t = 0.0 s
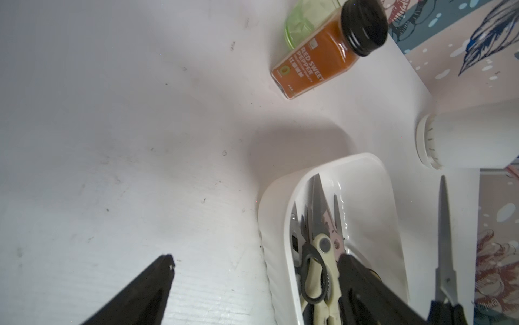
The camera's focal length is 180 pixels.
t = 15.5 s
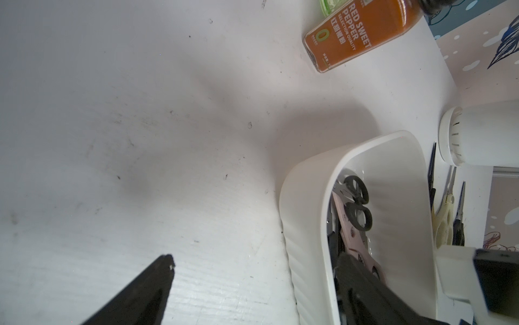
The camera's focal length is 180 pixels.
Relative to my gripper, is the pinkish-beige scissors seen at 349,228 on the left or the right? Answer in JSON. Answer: {"answer": "right"}
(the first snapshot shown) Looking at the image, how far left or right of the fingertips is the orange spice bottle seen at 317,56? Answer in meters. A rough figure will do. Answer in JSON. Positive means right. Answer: {"right_m": 0.06}
